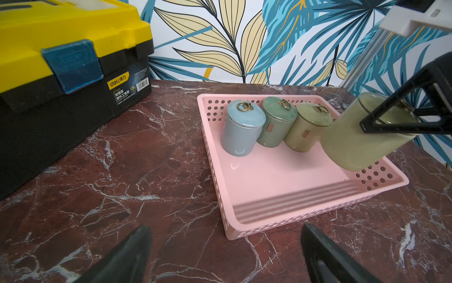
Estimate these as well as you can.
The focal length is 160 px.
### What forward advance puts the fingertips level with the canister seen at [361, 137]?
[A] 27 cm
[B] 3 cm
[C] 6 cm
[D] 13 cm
[D]

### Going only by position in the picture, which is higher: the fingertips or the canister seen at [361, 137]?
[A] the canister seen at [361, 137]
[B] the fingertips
[A]

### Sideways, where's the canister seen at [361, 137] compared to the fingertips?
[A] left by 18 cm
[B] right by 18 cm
[B]

